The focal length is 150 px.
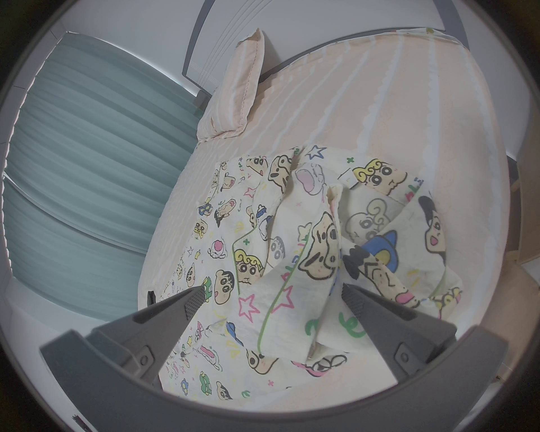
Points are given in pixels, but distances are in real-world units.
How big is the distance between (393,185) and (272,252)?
143 millimetres

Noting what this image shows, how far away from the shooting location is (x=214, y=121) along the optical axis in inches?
19.61

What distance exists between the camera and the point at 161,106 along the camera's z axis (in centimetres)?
98.0

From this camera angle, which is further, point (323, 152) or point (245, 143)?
point (245, 143)

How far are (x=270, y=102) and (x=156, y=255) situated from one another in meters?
0.898

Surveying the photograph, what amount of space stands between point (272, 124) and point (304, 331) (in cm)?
35.8

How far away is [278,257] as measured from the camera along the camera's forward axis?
0.159 meters

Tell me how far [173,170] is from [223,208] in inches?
55.55

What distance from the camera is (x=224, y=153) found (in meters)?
0.421

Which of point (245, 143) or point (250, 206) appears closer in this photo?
point (250, 206)

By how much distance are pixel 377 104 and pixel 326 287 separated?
232 mm

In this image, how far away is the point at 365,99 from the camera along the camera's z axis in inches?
6.03

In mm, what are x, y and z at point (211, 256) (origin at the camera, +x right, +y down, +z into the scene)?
(-105, 73, 249)

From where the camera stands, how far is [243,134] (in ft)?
1.267

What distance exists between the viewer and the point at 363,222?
0.375 ft

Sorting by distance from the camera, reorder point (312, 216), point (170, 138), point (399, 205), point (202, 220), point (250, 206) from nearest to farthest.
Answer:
point (399, 205)
point (312, 216)
point (250, 206)
point (202, 220)
point (170, 138)

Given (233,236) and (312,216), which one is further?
(233,236)

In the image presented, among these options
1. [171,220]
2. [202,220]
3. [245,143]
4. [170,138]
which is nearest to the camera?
[202,220]

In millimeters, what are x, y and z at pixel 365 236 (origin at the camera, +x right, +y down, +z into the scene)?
(81, 17, 108)

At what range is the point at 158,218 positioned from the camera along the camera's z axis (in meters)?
1.319

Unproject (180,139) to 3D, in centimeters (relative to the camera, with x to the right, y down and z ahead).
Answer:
(-89.9, -77.3, 122.9)

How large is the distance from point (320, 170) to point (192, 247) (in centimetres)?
31.8

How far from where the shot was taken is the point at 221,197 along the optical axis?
293 millimetres
